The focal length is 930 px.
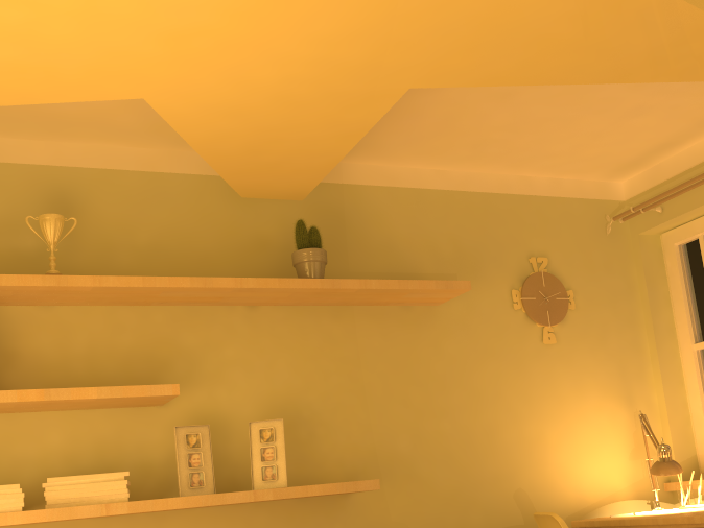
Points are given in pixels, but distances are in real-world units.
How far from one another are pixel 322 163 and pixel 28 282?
3.71 ft

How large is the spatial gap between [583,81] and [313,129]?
911 mm

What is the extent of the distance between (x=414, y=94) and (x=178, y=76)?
113 centimetres

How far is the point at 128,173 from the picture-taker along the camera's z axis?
3.80m

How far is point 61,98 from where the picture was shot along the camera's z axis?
9.22ft

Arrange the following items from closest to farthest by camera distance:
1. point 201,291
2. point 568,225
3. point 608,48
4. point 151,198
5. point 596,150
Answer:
point 608,48 → point 201,291 → point 151,198 → point 596,150 → point 568,225

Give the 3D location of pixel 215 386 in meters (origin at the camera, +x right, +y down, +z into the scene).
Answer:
(-0.54, 0.49, 3.70)

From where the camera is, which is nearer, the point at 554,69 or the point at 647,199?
the point at 554,69

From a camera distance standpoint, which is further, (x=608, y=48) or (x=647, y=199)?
(x=647, y=199)

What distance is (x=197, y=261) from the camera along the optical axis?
3.82 meters

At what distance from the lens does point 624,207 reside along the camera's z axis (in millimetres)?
4824

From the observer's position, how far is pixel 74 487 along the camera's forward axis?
3.16m

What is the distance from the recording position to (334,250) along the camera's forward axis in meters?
4.08

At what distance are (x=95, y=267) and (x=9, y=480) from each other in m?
0.86

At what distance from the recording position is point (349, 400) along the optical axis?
391 centimetres

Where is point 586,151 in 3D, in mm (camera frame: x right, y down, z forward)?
(1106, -529, 4362)

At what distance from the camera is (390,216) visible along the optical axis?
4.24m

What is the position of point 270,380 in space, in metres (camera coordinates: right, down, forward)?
(-0.34, 0.48, 3.80)

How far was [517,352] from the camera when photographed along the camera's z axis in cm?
432

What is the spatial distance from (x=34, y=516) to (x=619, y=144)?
9.71 feet

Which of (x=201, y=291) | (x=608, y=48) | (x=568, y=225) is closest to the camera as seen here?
(x=608, y=48)

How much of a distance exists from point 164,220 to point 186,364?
599mm

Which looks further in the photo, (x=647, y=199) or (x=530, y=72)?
(x=647, y=199)
